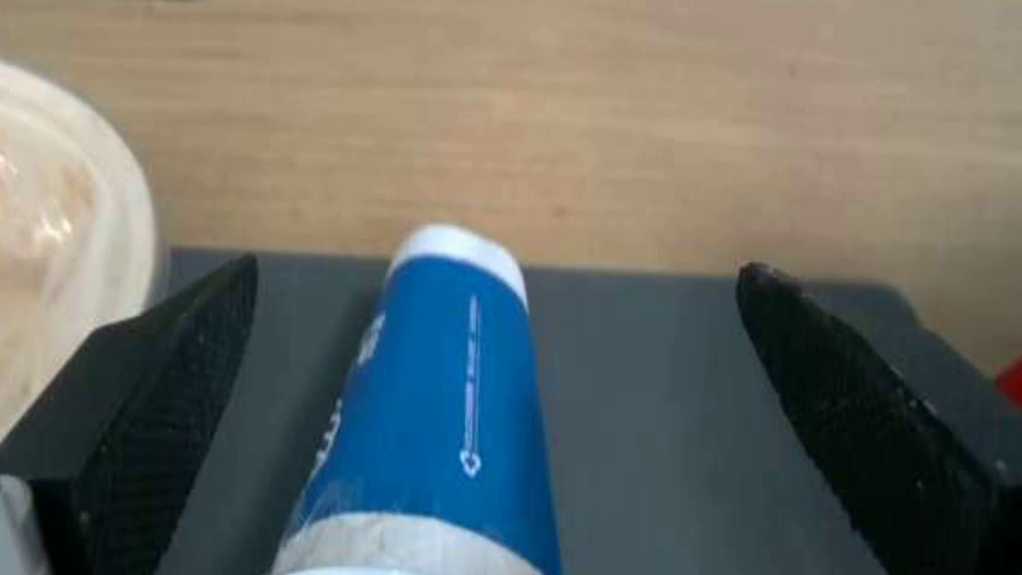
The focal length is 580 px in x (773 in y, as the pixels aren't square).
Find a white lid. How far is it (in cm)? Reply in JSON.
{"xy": [438, 240], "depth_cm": 20.1}
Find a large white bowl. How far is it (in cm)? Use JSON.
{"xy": [11, 228], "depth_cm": 21.2}
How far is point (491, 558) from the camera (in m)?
0.12
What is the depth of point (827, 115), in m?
0.36
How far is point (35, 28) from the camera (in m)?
0.31
